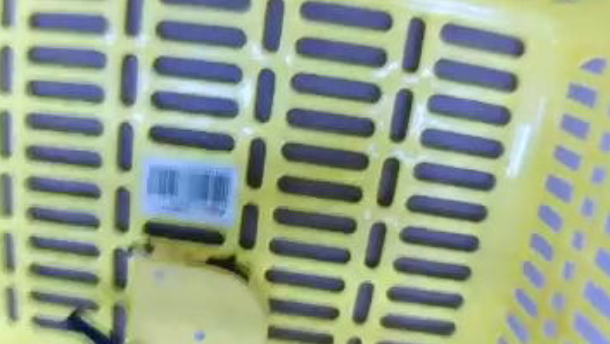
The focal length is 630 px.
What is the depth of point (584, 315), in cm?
19.3
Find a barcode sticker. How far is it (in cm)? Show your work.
Location: (185, 191)
Edges: (142, 187), (235, 195)
Apparent span = sqrt((235 - 142)**2 + (195 - 187)**2) = 93 px
Physical span ~ 3.8 cm
Depth = focal length * physical span / apparent span = 630 * 3.8 / 93 = 25.7 cm
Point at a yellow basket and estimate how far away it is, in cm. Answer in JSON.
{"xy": [486, 68], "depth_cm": 22.6}
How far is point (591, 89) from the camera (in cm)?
19.5
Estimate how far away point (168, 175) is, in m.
0.250
